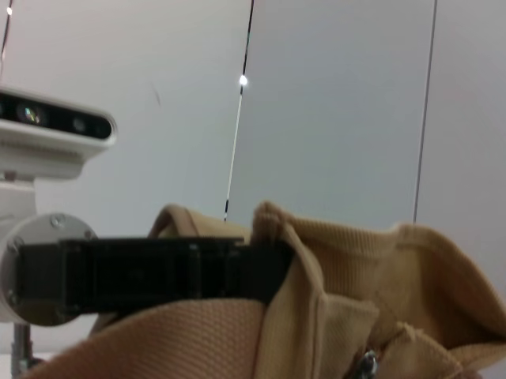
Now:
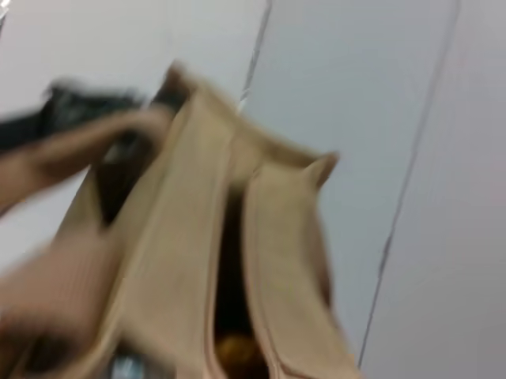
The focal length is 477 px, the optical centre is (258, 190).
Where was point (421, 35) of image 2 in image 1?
[407, 69]
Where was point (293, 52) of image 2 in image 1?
[281, 97]
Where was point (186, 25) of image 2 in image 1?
[176, 83]
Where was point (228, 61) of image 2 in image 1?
[218, 112]
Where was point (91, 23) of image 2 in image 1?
[86, 89]
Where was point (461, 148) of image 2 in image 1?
[465, 167]
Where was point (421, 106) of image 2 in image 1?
[418, 133]
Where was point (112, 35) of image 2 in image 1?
[107, 98]
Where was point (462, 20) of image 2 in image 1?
[444, 52]
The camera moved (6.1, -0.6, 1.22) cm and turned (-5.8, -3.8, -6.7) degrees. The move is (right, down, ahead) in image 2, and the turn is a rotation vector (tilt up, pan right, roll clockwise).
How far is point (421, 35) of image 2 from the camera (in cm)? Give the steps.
In image 1: (407, 69)
Lens distortion: small
With the camera's turn undone = (407, 69) rotated by (5.8, 3.8, 6.7) degrees = (465, 34)
Shift in x = 465 - 421 = 44 px
Pixels from centre = 465 - 258 = 207 px
Depth = (focal length * move right - pixels from centre * move ahead) / shift = (477 * 6.1 - 207 * 1.22) / 44 = (2909.7 - 252.54) / 44 = 2657.16 / 44 = 60.4 cm
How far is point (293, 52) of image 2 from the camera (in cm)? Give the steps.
In image 1: (281, 97)
Lens distortion: small
With the camera's turn undone = (281, 97) rotated by (5.8, 3.8, 6.7) degrees = (328, 50)
Shift in x = 328 - 293 = 35 px
Pixels from centre = 328 - 258 = 70 px
Depth = (focal length * move right - pixels from centre * move ahead) / shift = (477 * 6.1 - 70 * 1.22) / 35 = (2909.7 - 85.4) / 35 = 2824.3 / 35 = 80.7 cm
